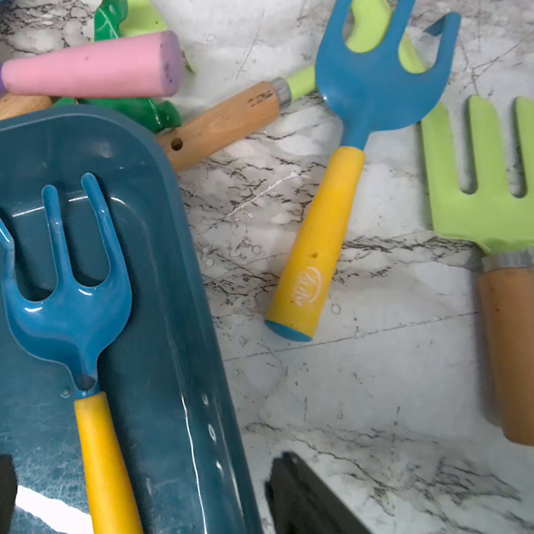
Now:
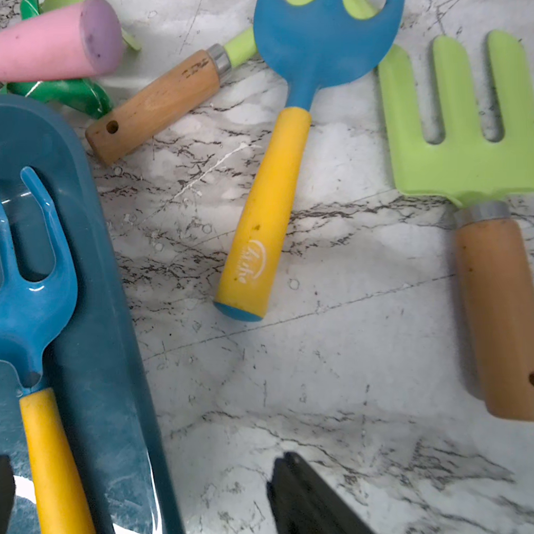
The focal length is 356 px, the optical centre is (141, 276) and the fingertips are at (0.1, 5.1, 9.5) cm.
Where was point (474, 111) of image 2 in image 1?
[502, 167]
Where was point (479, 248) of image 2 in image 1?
[506, 292]
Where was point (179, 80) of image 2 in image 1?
[244, 108]
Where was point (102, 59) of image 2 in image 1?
[173, 83]
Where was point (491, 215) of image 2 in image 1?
[517, 264]
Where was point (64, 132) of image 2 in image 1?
[151, 146]
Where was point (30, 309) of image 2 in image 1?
[85, 313]
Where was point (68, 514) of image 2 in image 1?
[122, 515]
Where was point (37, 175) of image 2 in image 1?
[97, 181]
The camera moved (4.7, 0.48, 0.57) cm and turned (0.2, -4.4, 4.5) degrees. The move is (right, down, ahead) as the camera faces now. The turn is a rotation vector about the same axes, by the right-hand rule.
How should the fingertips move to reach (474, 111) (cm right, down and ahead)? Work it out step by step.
In image 1: (502, 167)
Lens distortion: small
Without the rotation = (502, 167) rotated by (-0.2, 4.4, -4.5) degrees = (551, 127)
Disparity in x = 551 - 474 = 77 px
Pixels from centre = 551 - 141 = 410 px
Depth = (focal length · move right - pixels from centre · move ahead) / disparity = (356 · 4.7 - 410 · 0.57) / 77 = (1673.2 - 233.7) / 77 = 1439.5 / 77 = 18.7 cm
Right of the camera ≈ 17.6 cm
Down from the camera ≈ -8.1 cm
From the fingertips = (right, down, depth) - fingertips = (17.6, -8.1, 18.7) - (0.1, 5.1, 9.5) = (17.5, -13.2, 9.2) cm
Would closing now pinch that exact spot? no
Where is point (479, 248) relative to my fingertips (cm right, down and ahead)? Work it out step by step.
In image 1: (506, 292)
Lens distortion: small
Without the rotation = (506, 292) rotated by (-0.2, 4.4, -4.5) degrees = (567, 262)
Disparity in x = 567 - 479 = 88 px
Pixels from centre = 567 - 141 = 426 px
Depth = (focal length · move right - pixels from centre · move ahead) / disparity = (356 · 4.7 - 426 · 0.57) / 88 = (1673.2 - 242.82) / 88 = 1430.38 / 88 = 16.3 cm
Right of the camera = (x - centre x) · depth / focal length = (479 - 141) · 16.3 / 356 = 15.5 cm
Down from the camera = (y - centre y) · depth / focal length = (248 - 276) · 16.3 / 356 = -1.3 cm
From the fingertips = (right, down, depth) - fingertips = (15.5, -1.3, 16.3) - (0.1, 5.1, 9.5) = (15.4, -6.4, 6.8) cm
Would closing now pinch that exact spot? no
